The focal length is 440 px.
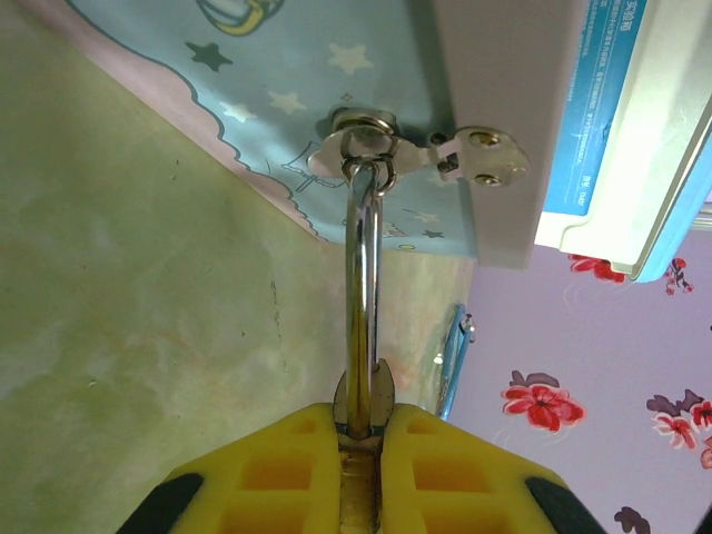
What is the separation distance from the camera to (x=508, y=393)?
69.5 centimetres

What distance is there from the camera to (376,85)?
67mm

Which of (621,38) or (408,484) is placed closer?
(408,484)

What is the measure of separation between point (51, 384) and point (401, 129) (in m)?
0.07

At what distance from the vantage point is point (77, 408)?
0.259 ft

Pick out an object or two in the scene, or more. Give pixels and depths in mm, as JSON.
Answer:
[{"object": "padlock", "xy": [362, 267], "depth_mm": 85}]

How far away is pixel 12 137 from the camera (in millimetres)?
64

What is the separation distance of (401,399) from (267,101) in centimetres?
29.5

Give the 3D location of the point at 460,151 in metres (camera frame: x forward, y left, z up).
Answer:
(0.076, -0.018, 0.020)

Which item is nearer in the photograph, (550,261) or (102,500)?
(102,500)

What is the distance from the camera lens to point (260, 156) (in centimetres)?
10.0

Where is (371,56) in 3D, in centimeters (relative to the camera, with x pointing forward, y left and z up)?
(6.1, -0.2, 3.0)

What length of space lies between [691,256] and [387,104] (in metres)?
0.85

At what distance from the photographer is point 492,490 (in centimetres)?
6.2

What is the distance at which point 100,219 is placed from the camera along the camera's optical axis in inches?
3.11

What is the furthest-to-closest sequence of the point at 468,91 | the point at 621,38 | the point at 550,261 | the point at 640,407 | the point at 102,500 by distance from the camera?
the point at 550,261, the point at 640,407, the point at 621,38, the point at 102,500, the point at 468,91

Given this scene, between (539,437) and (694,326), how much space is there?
30.1 cm

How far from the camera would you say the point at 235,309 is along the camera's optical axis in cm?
12.1
